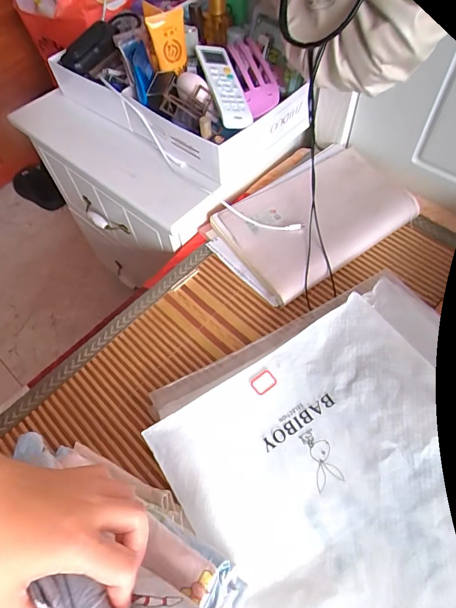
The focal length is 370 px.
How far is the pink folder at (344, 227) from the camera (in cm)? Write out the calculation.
Edges: (232, 270), (379, 171)
Actual size across the line of sight ≈ 26.8 cm
Apparent size = √((379 − 232)² + (270 − 171)²) = 177 px
Depth = focal length × actual size / apparent size = 370 × 26.8 / 177 = 56.0 cm
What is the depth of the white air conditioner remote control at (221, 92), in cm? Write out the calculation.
Edges: (207, 45), (240, 130)
Actual size across the line of sight ≈ 12.5 cm
Apparent size = √((240 − 207)² + (130 − 45)²) = 91 px
Depth = focal length × actual size / apparent size = 370 × 12.5 / 91 = 50.8 cm
